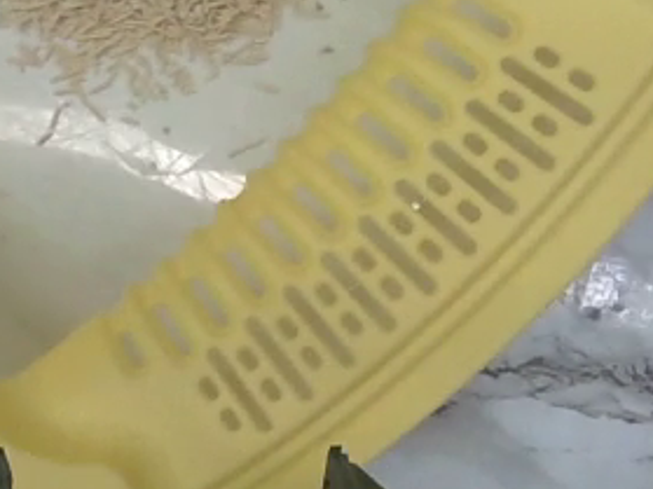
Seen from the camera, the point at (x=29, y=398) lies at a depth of 9 inches.
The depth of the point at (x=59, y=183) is 13 inches.
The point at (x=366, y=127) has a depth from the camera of 9 inches.
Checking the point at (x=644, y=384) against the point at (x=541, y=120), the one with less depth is the point at (x=541, y=120).
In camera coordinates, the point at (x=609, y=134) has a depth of 9 inches.
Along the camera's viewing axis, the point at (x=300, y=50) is 13 inches out.
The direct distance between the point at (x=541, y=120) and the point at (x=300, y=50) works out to 5 inches.
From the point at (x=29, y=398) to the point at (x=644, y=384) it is 8 inches.
